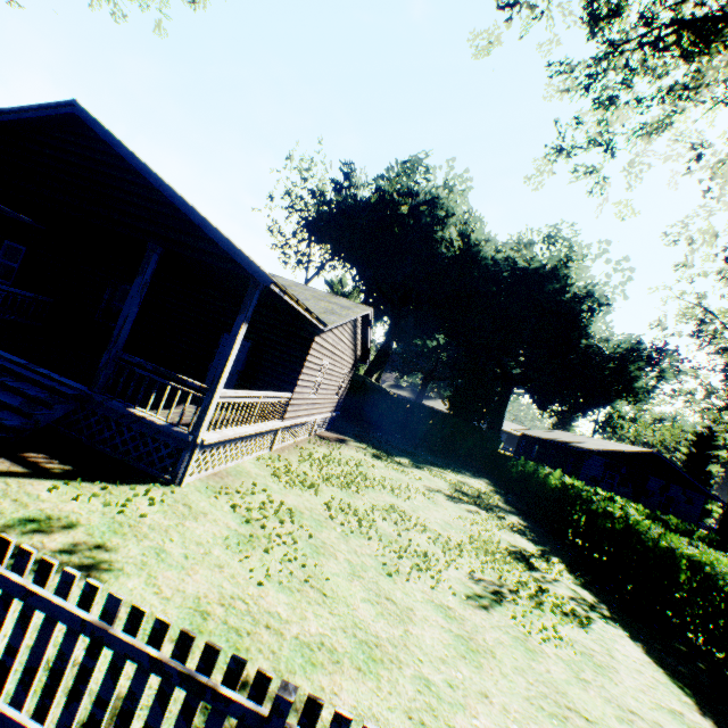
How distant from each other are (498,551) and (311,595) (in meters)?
7.29

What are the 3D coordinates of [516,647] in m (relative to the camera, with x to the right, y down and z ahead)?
(2.59, 4.81, 6.17)

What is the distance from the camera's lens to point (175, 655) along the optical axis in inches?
96.5

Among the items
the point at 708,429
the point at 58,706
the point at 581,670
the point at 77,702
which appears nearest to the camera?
the point at 77,702

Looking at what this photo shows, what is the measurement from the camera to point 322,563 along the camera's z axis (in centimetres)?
651

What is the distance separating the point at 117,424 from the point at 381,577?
7.63 metres

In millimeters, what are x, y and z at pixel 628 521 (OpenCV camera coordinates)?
(8577, 5109, 11805)

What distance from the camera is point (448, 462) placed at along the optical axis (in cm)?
2650

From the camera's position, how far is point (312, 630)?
15.7 feet

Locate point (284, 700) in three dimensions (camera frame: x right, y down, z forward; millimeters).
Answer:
(-490, 2083, 2256)

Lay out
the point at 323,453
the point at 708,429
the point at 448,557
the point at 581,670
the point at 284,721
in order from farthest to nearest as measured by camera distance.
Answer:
the point at 708,429, the point at 323,453, the point at 448,557, the point at 581,670, the point at 284,721

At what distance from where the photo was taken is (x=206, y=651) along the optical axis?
2430 millimetres

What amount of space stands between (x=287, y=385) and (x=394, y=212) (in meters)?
34.6

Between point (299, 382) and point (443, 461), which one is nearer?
point (299, 382)

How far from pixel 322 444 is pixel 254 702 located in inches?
561

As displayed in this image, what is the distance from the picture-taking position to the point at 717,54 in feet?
36.1

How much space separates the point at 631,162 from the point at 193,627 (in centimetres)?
1664

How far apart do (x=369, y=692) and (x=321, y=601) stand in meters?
1.48

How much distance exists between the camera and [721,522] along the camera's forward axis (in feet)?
105

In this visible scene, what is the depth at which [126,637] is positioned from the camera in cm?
248

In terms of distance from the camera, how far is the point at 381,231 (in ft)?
137

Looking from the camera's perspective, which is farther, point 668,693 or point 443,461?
point 443,461

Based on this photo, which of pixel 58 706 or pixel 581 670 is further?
pixel 581 670
